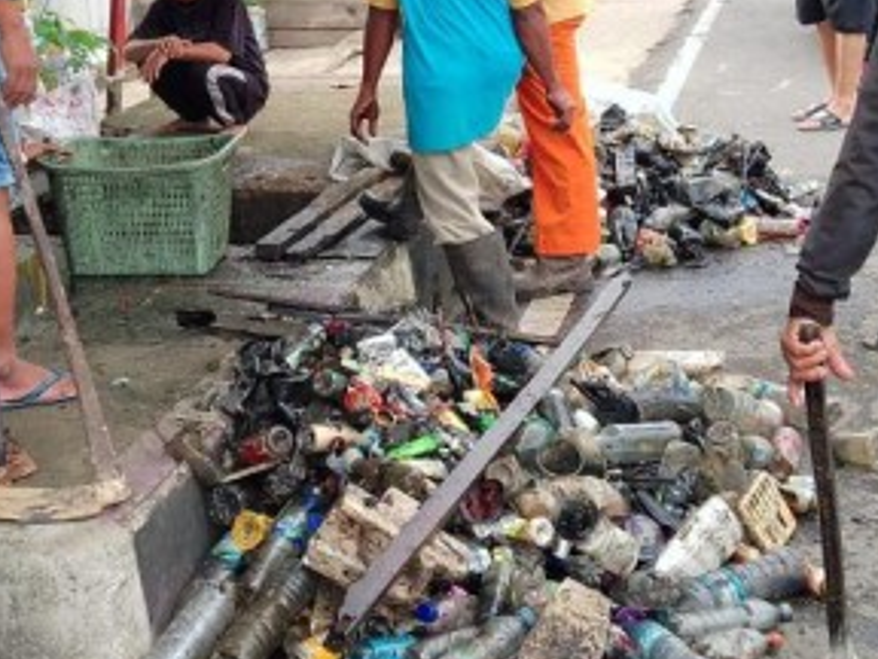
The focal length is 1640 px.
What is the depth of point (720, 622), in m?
3.689
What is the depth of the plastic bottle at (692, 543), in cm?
393.4
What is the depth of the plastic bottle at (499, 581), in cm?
371.5
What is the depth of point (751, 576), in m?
3.838
